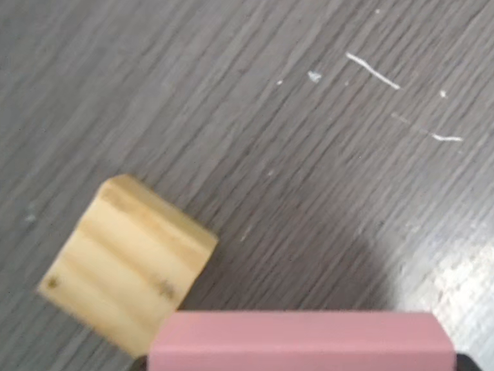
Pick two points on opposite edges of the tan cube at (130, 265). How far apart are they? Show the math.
Real span ~ 2.9 cm
Endpoints: (75, 228), (182, 300)
Apparent span = sqrt((182 - 75)**2 + (300 - 228)**2) = 129 px
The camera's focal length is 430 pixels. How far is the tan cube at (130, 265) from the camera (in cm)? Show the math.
Depth = focal length * real span / apparent span = 430 * 2.9 / 129 = 9.7 cm
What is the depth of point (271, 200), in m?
0.115
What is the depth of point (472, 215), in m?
0.117
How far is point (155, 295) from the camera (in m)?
0.100
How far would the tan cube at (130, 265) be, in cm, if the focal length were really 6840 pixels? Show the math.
Depth = focal length * real span / apparent span = 6840 * 2.9 / 129 = 153.8 cm
